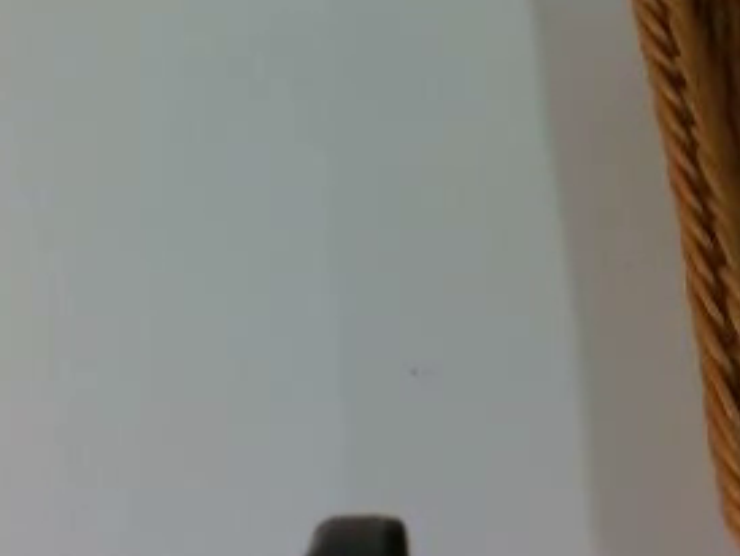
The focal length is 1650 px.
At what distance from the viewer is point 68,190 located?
51.6 centimetres

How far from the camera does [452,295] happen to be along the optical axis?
482 mm

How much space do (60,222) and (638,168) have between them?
0.581ft

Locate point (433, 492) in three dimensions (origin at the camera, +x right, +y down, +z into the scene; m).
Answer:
(0.017, 0.057, 0.444)

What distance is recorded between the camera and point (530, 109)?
52.3 centimetres

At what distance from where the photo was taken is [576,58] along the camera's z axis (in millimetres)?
535

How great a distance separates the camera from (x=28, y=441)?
0.463 metres

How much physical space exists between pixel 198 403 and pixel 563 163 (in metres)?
0.135

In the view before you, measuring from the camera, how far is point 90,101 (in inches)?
21.17

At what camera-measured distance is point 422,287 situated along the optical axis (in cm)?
48.4

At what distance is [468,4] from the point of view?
0.553m

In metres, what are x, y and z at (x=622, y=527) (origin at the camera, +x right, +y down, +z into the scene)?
(0.066, 0.065, 0.434)

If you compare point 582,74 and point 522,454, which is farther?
point 582,74

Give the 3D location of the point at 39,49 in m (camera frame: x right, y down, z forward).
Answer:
(-0.110, -0.076, 0.553)

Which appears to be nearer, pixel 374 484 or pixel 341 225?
pixel 374 484

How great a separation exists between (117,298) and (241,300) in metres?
0.036

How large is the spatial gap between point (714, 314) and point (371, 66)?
0.599ft

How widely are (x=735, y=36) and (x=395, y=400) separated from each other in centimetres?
16.5

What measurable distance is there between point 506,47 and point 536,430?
0.146m

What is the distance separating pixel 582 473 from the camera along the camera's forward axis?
444 mm
